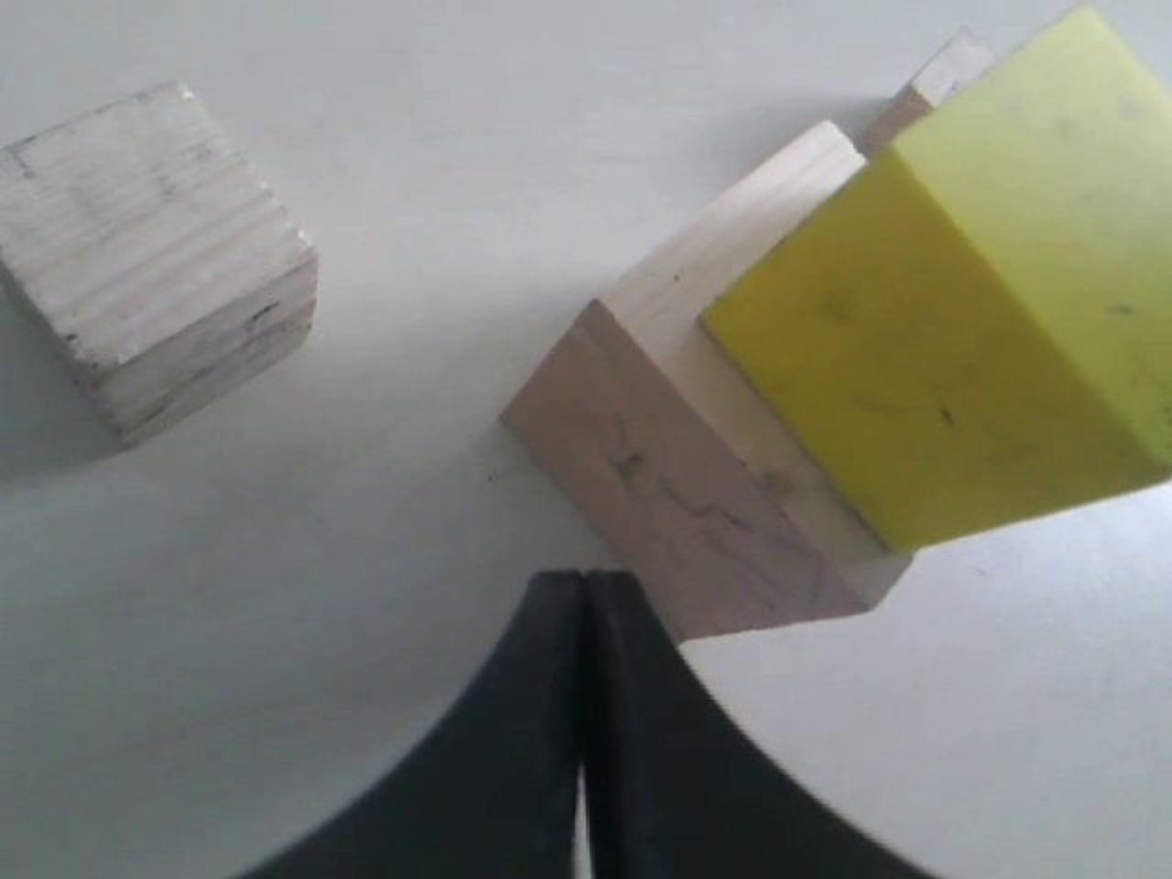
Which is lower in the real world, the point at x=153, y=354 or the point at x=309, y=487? point at x=309, y=487
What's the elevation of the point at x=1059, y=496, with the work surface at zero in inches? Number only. 5
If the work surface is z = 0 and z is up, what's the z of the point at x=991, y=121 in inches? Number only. 6
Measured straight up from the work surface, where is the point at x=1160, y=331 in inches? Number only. 6
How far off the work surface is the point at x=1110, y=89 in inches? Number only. 6
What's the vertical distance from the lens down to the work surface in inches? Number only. 9
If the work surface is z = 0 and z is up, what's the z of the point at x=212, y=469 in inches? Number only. 0
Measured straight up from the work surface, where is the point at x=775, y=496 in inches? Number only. 3
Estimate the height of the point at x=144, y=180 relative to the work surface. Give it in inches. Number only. 2
